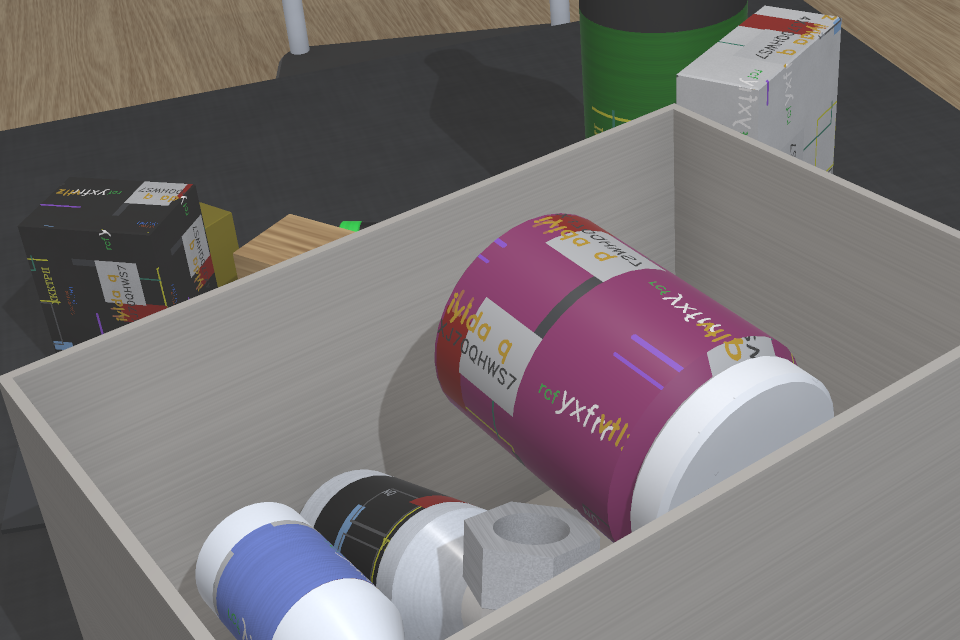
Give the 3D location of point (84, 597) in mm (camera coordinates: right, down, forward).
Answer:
(-139, 97, 500)

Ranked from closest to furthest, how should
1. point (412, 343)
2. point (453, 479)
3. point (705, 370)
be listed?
1. point (705, 370)
2. point (412, 343)
3. point (453, 479)

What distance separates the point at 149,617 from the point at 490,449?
0.241 m

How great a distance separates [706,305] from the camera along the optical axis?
1.515 ft

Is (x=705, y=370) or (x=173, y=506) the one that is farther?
(x=173, y=506)

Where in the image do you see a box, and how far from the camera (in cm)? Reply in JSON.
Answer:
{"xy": [115, 254], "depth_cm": 72.3}

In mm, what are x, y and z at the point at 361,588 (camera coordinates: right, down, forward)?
(-39, 89, 473)

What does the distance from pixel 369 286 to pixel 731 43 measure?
0.730 feet

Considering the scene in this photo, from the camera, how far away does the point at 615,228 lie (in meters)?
0.614

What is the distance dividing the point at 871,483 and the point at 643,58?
0.338 meters

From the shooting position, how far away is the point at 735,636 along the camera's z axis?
0.432m

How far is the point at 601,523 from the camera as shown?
0.453 meters

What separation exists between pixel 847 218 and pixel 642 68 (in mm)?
213

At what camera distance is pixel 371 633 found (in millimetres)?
460

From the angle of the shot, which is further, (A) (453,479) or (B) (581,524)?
(A) (453,479)

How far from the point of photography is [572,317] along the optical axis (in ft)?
1.515

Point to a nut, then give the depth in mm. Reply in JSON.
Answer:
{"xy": [518, 564], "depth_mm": 437}

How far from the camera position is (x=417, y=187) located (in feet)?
3.052

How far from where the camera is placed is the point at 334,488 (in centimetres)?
55.9
